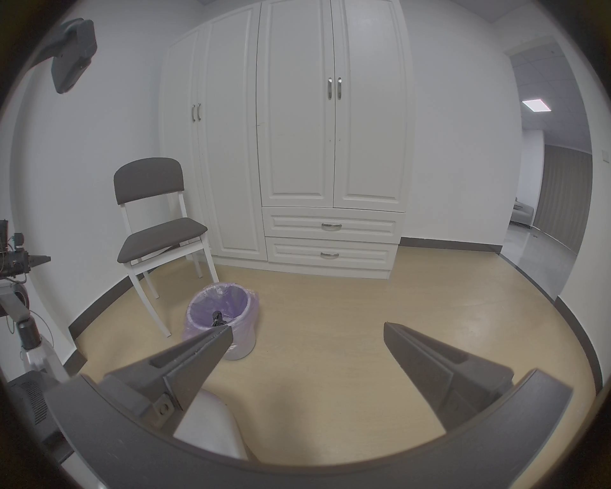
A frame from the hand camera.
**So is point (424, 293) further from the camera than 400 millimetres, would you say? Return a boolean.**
true

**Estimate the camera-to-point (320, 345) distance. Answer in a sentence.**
The range from the camera to point (320, 345) is 618 millimetres.

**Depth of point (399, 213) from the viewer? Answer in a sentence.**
Point (399, 213) appears at a camera distance of 802 millimetres.

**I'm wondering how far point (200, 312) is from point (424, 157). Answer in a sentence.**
The distance of point (424, 157) from point (200, 312) is about 1764 millimetres.

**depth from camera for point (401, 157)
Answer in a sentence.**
From the viewpoint of this photo, point (401, 157) is 683 millimetres away.

